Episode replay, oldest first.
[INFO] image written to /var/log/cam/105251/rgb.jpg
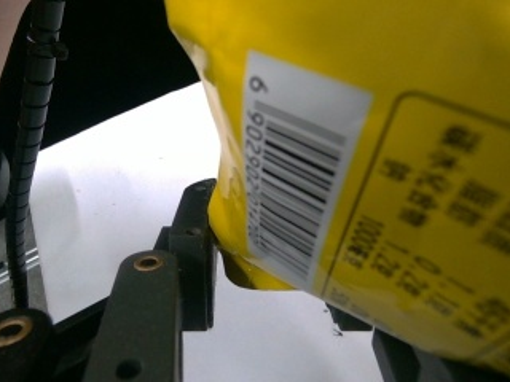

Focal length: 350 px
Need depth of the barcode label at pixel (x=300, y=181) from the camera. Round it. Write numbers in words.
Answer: six centimetres
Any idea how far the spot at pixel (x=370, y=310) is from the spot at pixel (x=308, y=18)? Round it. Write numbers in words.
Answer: five centimetres
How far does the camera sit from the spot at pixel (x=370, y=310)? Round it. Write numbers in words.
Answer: seven centimetres
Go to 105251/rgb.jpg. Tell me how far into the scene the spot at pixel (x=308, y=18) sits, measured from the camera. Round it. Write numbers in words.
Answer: four centimetres
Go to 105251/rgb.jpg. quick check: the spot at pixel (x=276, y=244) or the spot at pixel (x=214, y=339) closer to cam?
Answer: the spot at pixel (x=276, y=244)
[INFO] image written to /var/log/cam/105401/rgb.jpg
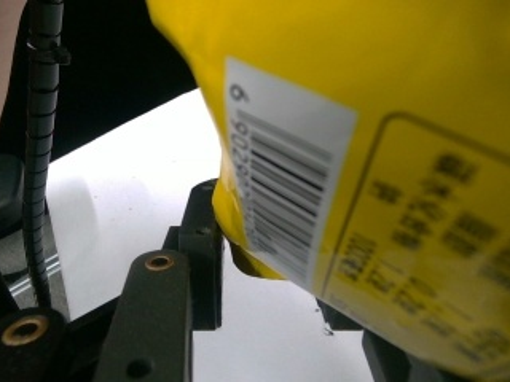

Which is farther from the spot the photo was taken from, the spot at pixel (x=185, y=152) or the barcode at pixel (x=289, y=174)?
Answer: the spot at pixel (x=185, y=152)
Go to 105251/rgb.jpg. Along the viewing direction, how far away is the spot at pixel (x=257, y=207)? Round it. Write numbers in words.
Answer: seven centimetres
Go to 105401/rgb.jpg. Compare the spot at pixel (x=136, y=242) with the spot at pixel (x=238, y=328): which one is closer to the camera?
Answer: the spot at pixel (x=238, y=328)
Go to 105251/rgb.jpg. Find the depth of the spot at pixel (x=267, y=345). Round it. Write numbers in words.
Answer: nineteen centimetres
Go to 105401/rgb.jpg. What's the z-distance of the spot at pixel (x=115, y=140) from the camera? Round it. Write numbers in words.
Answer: thirty-six centimetres
